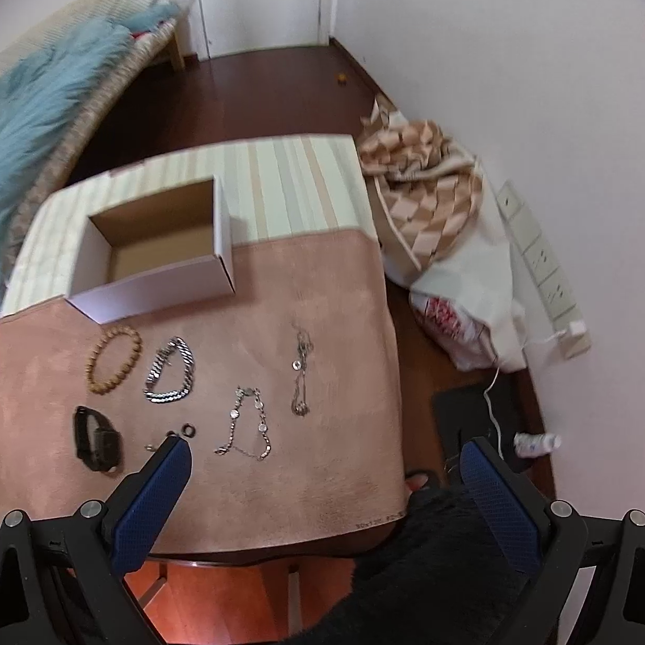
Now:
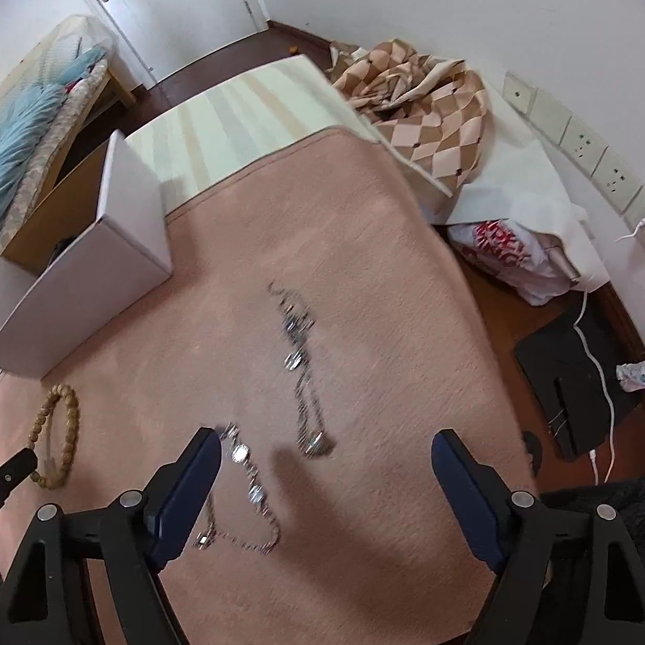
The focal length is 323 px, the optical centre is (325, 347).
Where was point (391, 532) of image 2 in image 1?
[326, 460]
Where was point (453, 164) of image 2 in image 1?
[430, 245]
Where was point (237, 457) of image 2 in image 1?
[257, 406]
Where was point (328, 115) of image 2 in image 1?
[353, 212]
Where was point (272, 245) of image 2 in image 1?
[300, 298]
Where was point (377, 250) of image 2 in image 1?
[354, 321]
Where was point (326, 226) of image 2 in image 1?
[331, 298]
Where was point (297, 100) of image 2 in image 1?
[337, 190]
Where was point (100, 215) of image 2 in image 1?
[217, 253]
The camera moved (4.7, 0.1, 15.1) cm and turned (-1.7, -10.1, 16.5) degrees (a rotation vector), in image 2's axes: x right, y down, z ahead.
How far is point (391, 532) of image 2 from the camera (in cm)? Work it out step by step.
In image 1: (326, 460)
Lens distortion: too large to triangulate
Estimated depth ≈ 12.4 cm
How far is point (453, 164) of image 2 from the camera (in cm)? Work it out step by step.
In image 1: (430, 245)
Lens distortion: too large to triangulate
Estimated depth ≈ 46.8 cm
